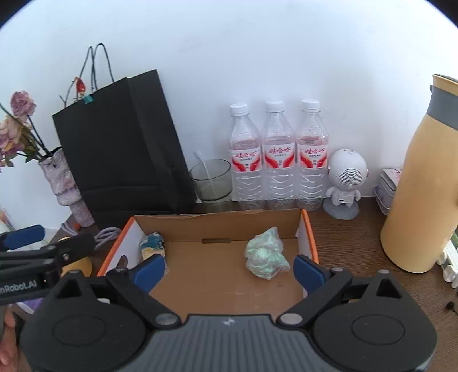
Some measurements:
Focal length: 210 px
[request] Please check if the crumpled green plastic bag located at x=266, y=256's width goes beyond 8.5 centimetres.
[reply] No.
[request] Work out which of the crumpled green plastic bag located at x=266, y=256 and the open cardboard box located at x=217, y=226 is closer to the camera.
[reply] The crumpled green plastic bag.
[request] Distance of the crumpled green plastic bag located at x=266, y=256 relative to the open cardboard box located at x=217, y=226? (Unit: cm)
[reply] 11.4 centimetres.
